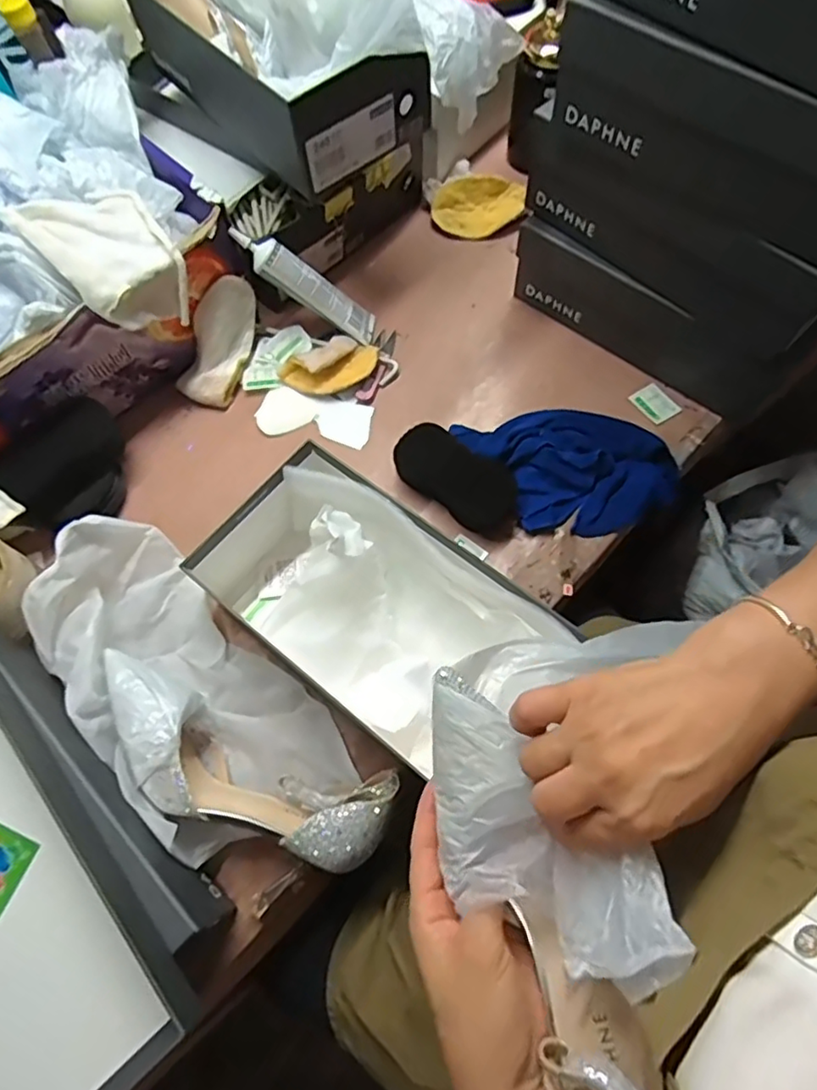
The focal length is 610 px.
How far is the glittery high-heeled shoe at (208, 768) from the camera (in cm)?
47.6
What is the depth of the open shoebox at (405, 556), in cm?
51.7
